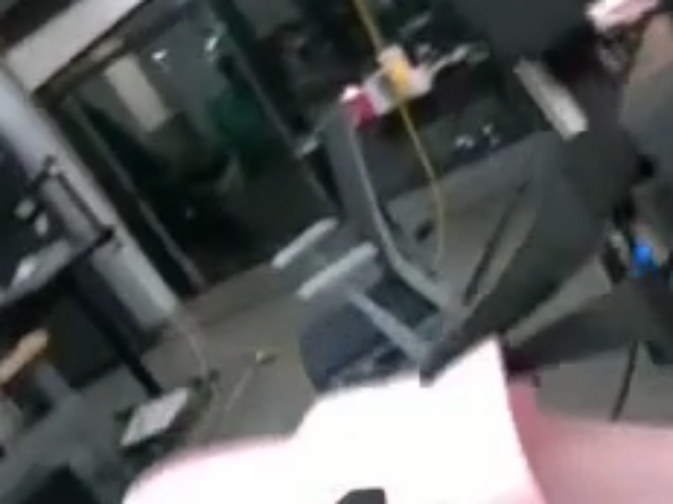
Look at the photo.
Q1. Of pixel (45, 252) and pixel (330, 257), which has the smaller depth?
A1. pixel (330, 257)

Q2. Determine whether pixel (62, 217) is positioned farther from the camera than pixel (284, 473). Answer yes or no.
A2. Yes.

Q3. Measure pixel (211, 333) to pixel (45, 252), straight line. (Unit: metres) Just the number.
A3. 1.32

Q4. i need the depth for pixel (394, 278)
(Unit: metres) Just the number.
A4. 2.73

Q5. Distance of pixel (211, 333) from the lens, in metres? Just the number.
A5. 5.43

